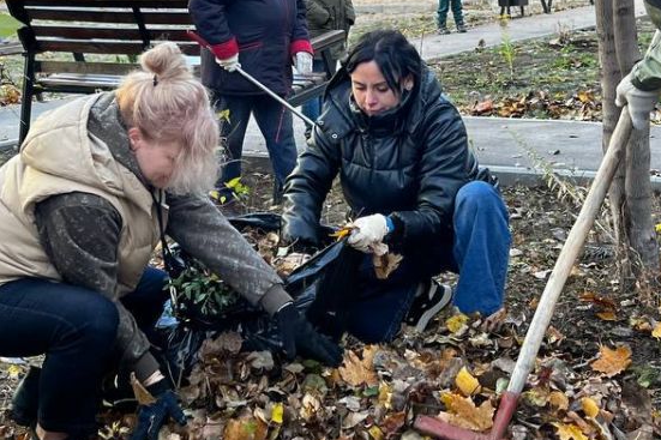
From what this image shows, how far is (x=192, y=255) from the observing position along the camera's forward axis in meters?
3.32

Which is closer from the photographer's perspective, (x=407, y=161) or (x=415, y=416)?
(x=415, y=416)

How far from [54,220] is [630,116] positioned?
1544 mm

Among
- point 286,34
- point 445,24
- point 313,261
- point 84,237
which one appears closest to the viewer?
point 84,237

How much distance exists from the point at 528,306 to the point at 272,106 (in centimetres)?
213

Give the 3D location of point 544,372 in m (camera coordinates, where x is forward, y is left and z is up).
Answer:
(3.24, -0.61, -0.43)

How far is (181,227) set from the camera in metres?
3.24

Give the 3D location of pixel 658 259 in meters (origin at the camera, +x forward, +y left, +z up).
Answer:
(4.01, -1.17, -0.14)

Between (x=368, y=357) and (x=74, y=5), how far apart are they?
4271mm

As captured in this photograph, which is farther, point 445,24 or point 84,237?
point 445,24

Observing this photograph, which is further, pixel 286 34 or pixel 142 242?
pixel 286 34

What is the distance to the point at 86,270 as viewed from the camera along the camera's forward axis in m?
2.94

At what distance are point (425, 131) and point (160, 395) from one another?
4.14ft

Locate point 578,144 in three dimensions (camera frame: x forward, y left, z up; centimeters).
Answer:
(654, -146, 45)

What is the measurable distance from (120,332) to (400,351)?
0.97 meters

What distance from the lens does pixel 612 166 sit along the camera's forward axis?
2.93 m

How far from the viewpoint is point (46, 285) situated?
9.72ft

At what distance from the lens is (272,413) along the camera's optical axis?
3.15 m

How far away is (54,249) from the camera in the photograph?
9.56 feet

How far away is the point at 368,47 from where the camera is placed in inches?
142

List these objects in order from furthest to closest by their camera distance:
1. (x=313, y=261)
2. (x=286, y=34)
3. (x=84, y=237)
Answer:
(x=286, y=34)
(x=313, y=261)
(x=84, y=237)

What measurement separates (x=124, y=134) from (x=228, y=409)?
902 millimetres

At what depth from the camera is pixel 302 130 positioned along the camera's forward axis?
7480mm
